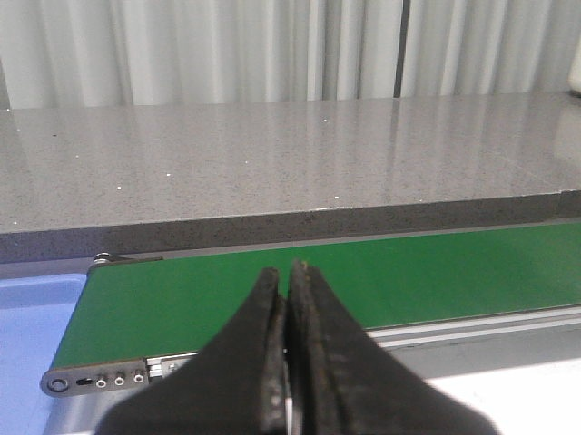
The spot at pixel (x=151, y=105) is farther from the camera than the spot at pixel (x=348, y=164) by 40.3 cm.
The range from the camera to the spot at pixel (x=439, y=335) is 41.5 cm.
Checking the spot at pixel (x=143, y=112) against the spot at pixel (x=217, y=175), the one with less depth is the spot at pixel (x=217, y=175).
